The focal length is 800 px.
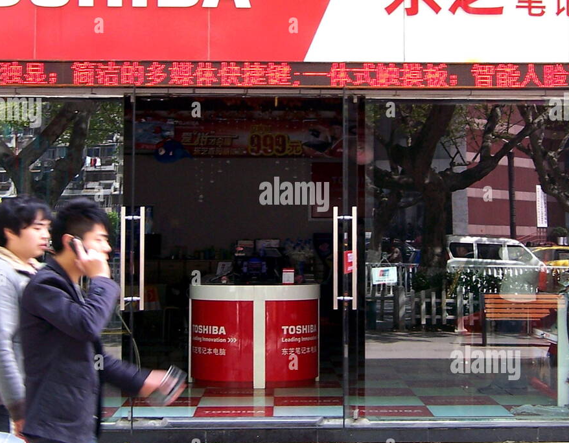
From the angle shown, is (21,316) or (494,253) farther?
(494,253)

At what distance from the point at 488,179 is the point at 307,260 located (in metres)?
5.49

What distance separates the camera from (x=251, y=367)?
850cm

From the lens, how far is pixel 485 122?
23.2ft

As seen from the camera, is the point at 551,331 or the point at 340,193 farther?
the point at 340,193

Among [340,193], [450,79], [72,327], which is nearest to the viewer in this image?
[72,327]

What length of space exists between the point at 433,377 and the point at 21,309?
4701 millimetres

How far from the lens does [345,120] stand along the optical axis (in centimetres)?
693

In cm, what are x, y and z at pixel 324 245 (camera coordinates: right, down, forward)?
(61, 37, 1228)

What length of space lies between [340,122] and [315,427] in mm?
5929

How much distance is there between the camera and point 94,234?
10.9 feet

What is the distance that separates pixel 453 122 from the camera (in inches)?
279

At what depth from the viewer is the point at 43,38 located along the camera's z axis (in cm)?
670

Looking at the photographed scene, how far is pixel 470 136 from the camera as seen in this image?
7073mm

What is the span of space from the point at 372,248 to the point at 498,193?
48.1 inches

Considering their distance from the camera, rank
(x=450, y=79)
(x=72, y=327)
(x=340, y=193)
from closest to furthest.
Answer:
1. (x=72, y=327)
2. (x=450, y=79)
3. (x=340, y=193)

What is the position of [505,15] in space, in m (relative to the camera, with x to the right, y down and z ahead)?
(1.86, -1.74, 6.74)

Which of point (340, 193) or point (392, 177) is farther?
point (340, 193)

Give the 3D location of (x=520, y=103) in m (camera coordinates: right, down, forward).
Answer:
(2.08, -1.04, 7.01)

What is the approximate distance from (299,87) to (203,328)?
316 cm

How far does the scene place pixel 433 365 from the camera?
7144mm

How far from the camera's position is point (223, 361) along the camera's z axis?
8.53 m

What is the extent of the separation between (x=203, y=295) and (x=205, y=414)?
1.82m
